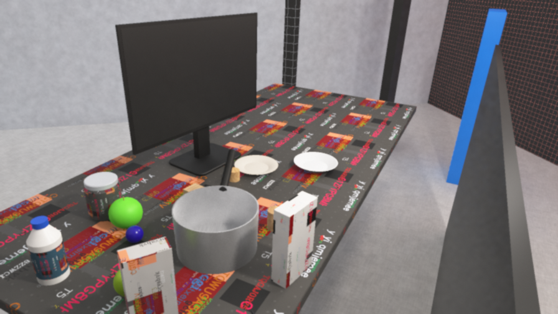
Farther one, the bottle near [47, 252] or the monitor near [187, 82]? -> monitor
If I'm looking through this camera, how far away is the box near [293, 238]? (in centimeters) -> 79.1
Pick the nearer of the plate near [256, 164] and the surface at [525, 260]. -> surface at [525, 260]
